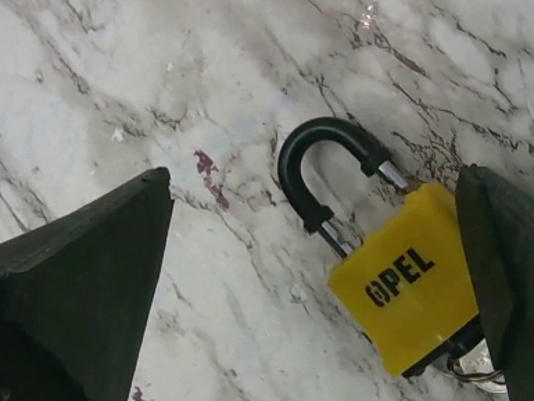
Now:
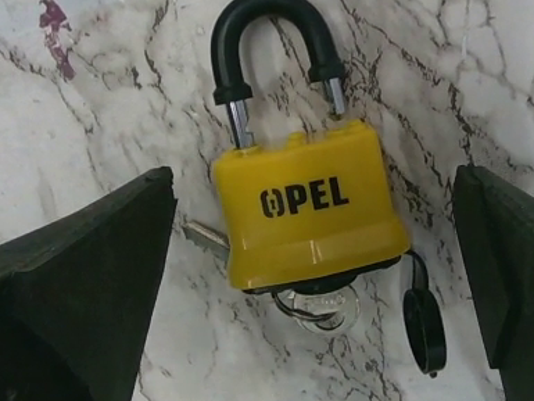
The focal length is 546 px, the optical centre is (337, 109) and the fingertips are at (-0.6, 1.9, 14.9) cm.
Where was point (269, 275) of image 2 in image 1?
[407, 356]
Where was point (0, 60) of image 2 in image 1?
[180, 203]
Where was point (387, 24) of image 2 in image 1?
[452, 104]
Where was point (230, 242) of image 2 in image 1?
[369, 336]
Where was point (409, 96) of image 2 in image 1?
[494, 165]
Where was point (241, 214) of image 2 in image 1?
[362, 313]
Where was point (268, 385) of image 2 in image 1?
out of view
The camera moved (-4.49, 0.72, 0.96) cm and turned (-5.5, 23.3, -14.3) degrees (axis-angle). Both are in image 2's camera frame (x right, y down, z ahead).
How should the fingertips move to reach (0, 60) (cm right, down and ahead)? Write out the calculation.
Same point in image 1: (180, 203)
Lens distortion: small
With the camera's turn undone = (180, 203) rotated by (5.5, -23.3, 14.3) degrees = (-123, 82)
Disparity in x = -123 - 0 = -123 px
Pixels from centre = -123 - 337 = -460 px
Depth = (focal length * move right - pixels from centre * move ahead) / disparity = (546 * (-4.49) - (-460) * 0.96) / (-123) = (-2451.54 - (-441.6)) / (-123) = -2009.94 / (-123) = 16.3 cm
Right of the camera = (x - centre x) * depth / focal length = (0 - 337) * 16.3 / 546 = -10.1 cm
Down from the camera = (y - centre y) * depth / focal length = (60 - 109) * 16.3 / 546 = -1.5 cm
From the fingertips = (right, down, depth) - fingertips = (-10.1, -1.5, 16.3) - (-0.6, 1.9, 14.9) = (-9.5, -3.4, 1.4) cm
Between the fingers? no
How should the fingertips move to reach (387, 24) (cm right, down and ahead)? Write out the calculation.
Same point in image 1: (452, 104)
Lens distortion: small
With the camera's turn undone = (452, 104) rotated by (5.5, -23.3, 14.3) degrees = (233, 52)
Disparity in x = 233 - 387 = -154 px
Pixels from centre = 233 - 337 = -104 px
Depth = (focal length * move right - pixels from centre * move ahead) / disparity = (546 * (-4.49) - (-104) * 0.96) / (-154) = (-2451.54 - (-99.84)) / (-154) = -2351.7 / (-154) = 15.3 cm
Right of the camera = (x - centre x) * depth / focal length = (387 - 337) * 15.3 / 546 = 1.4 cm
Down from the camera = (y - centre y) * depth / focal length = (24 - 109) * 15.3 / 546 = -2.4 cm
From the fingertips = (right, down, depth) - fingertips = (1.4, -2.4, 15.3) - (-0.6, 1.9, 14.9) = (2.0, -4.3, 0.4) cm
Between the fingers? no
